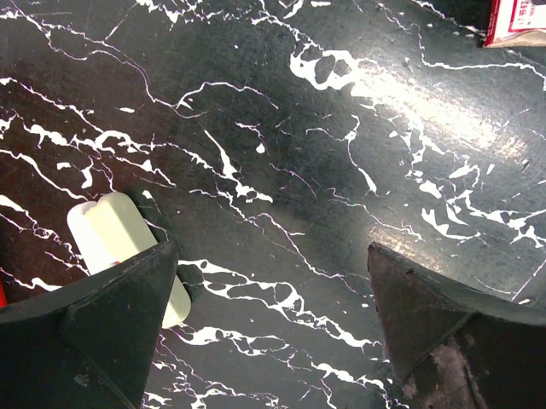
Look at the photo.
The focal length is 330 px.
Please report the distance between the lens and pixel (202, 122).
Looks like 8.6 inches.
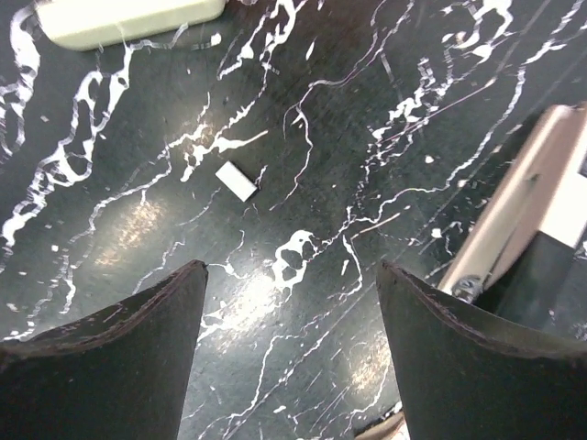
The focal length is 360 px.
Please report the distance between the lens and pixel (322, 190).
Looks like 9.3 inches.
